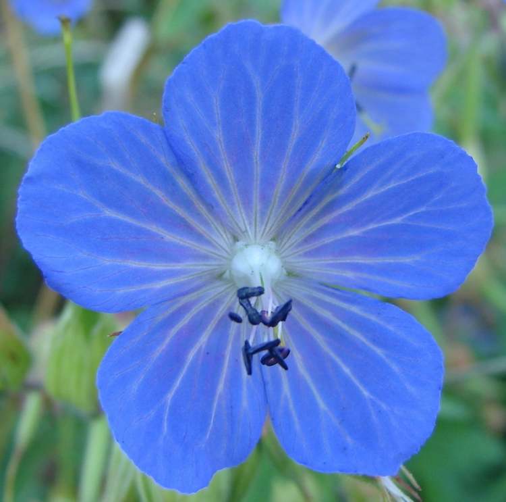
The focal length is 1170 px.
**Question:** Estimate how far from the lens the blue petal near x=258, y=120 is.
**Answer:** 0.098 m

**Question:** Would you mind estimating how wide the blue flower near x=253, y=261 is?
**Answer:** 0.039 m

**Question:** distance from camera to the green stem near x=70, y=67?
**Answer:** 0.109 m

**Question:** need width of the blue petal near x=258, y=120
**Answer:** 0.016 m

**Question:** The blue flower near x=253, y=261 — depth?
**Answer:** 0.105 m

